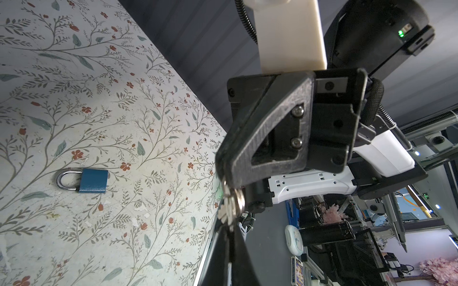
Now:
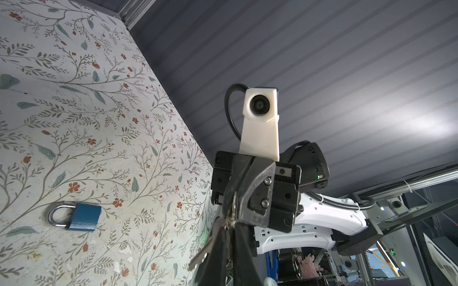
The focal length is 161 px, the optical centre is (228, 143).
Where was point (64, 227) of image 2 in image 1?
[75, 190]
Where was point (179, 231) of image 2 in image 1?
[193, 189]
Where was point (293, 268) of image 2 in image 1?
[314, 216]
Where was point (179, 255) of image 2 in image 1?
[195, 209]
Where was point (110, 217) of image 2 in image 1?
[120, 179]
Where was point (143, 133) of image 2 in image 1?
[141, 97]
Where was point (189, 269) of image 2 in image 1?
[207, 221]
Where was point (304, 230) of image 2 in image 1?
[322, 178]
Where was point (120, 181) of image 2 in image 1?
[124, 146]
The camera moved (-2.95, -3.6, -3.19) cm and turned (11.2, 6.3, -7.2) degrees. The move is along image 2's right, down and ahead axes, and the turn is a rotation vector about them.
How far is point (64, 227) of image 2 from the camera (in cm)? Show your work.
In image 1: (75, 190)
Lens distortion: small, but non-square pixels can throw off triangulation
Estimated depth ≈ 24.0 cm
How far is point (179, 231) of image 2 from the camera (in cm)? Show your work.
In image 1: (193, 189)
Lens distortion: small, but non-square pixels can throw off triangulation
Estimated depth ≈ 41.6 cm
